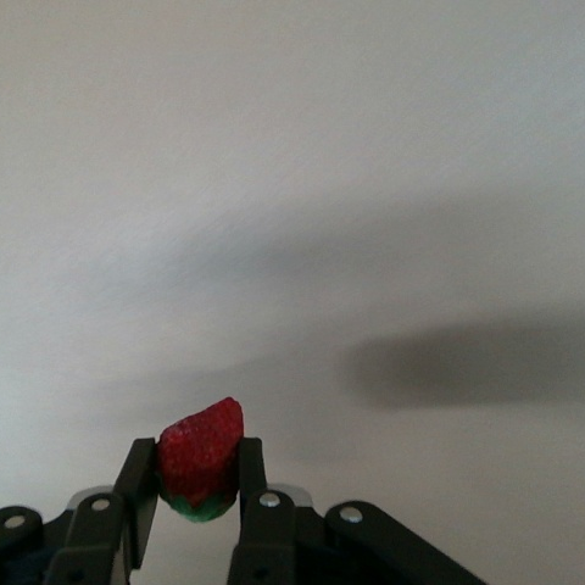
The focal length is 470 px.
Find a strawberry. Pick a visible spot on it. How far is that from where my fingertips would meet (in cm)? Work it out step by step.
Where the fingertips would meet: at (197, 466), depth ≈ 16.4 cm
Strawberry: at (199, 445), depth ≈ 15.3 cm
Ahead = object depth − fingertip depth = 15.3 − 16.4 = -1.1 cm
Right of the fingertips ≈ 0.1 cm
Down from the fingertips ≈ -1.1 cm
Distance = √(ahead² + right² + down²) = √((-1.1)² + 0.1² + (-1.1)²) = 1.6 cm
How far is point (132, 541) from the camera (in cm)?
12.4
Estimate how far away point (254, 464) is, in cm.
14.1
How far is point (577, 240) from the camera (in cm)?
16.2
